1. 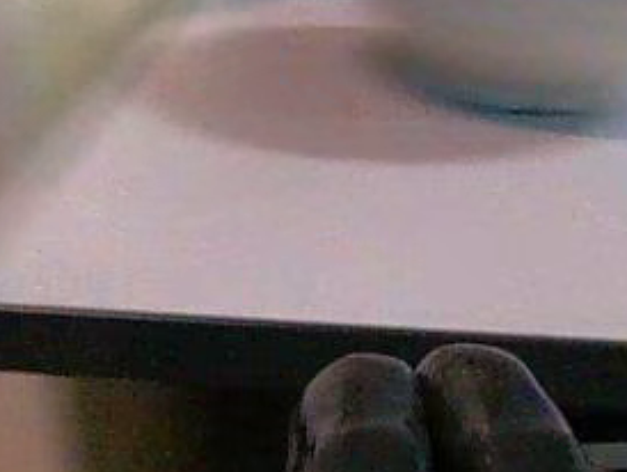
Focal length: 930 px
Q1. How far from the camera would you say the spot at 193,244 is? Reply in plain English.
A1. That's 22.7 cm.

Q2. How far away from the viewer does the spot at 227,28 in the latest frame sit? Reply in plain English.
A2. It's about 41.7 cm away.

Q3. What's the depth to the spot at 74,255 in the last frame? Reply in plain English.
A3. Depth: 21.9 cm.

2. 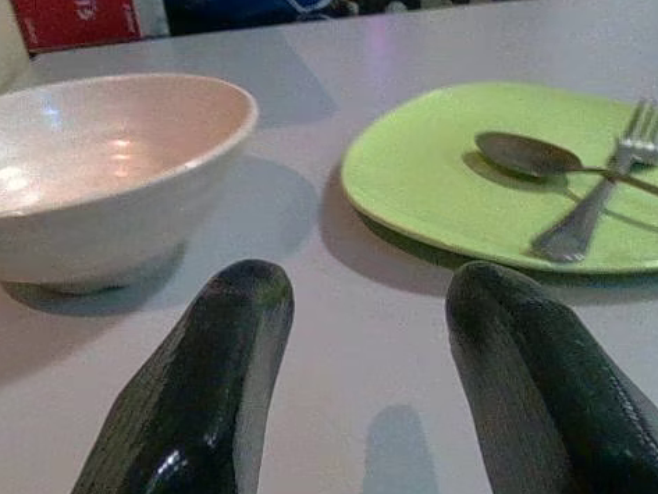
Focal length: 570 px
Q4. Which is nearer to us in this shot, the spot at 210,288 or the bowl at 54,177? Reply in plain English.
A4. The spot at 210,288, it seems.

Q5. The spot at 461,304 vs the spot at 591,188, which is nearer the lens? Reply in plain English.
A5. It's the spot at 461,304.

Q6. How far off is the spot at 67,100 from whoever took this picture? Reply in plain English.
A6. It's roughly 30.7 cm from the lens.

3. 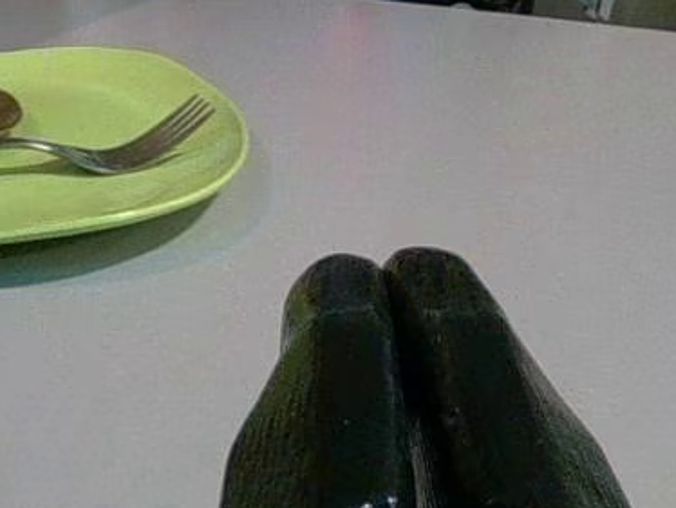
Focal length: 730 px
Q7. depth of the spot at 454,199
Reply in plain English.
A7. The camera is 31.8 cm from the spot at 454,199.

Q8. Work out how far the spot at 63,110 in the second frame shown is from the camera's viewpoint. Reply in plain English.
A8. It's roughly 30.5 cm from the lens.

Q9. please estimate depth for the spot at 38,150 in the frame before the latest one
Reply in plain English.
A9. It's roughly 29.6 cm from the lens.

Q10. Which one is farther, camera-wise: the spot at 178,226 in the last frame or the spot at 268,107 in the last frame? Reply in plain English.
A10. The spot at 268,107 in the last frame is deeper.

